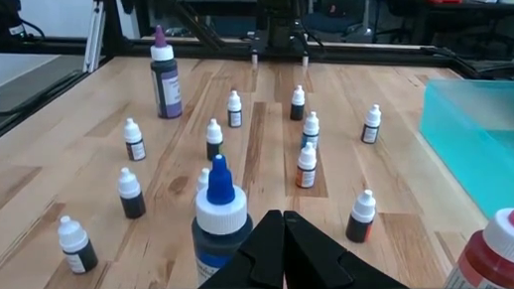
With x set to the small white-capped bottle at pixel (307, 161)'s center column, would img[:, x:] contain the blue-capped bottle at pixel (221, 224)'s center?
no
With a dark bar growing down from the image's top, would the blue-capped bottle at pixel (221, 224) stay uncovered longer than the small white-capped bottle at pixel (307, 161)?
yes
In 'the small white-capped bottle at pixel (307, 161) is ___ the camera than the pink bottle at pixel (508, 251)', which phrase, farther from or closer to, would make the sentence wrong?
closer to
From the camera's perspective, if the gripper moves sideways to knock the pink bottle at pixel (508, 251) aside, is the gripper side closest to the pink bottle at pixel (508, 251) its right or left?
right
After swapping the positions of the blue-capped bottle at pixel (221, 224) and the pink bottle at pixel (508, 251) in an editor, which side of the blue-capped bottle at pixel (221, 224) is the pink bottle at pixel (508, 251) on, right or left?
left
